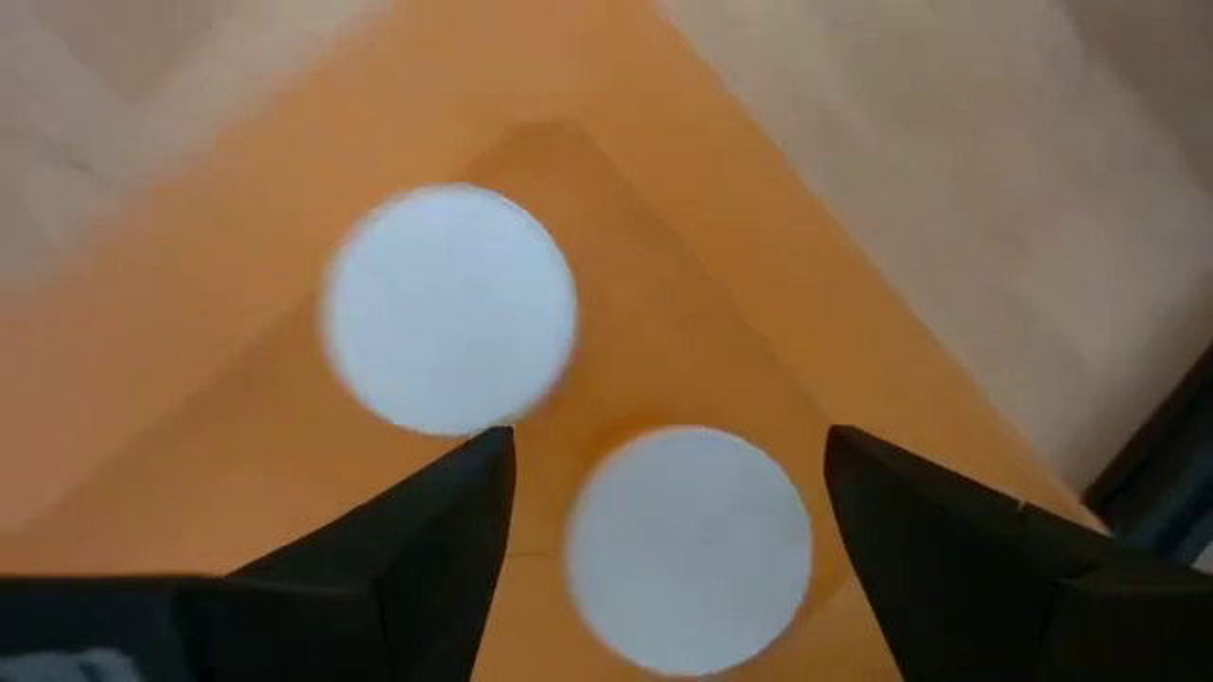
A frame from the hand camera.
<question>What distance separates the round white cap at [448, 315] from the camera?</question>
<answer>0.108 m</answer>
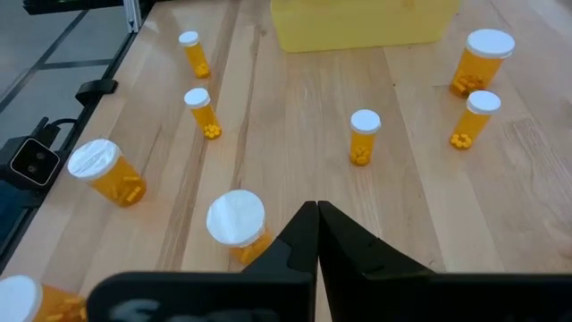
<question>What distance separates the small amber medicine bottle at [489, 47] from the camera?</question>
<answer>0.298 m</answer>
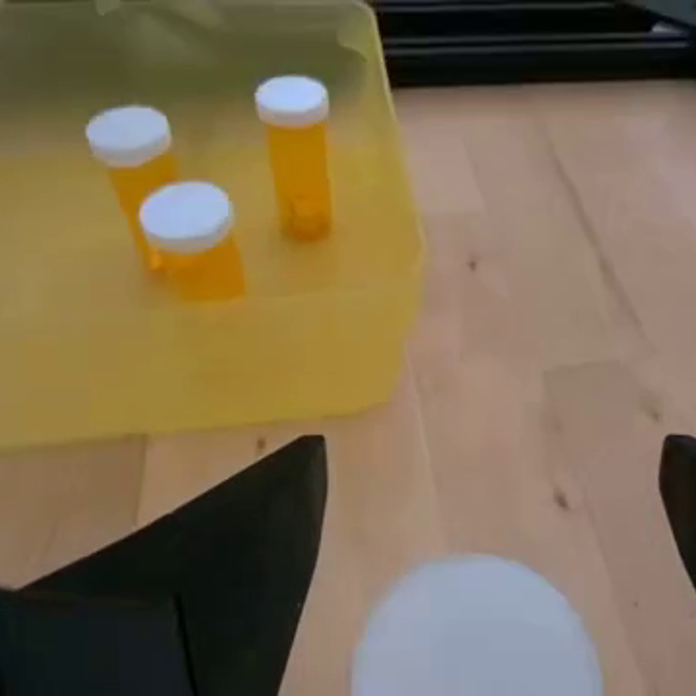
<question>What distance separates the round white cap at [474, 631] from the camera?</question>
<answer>0.113 m</answer>
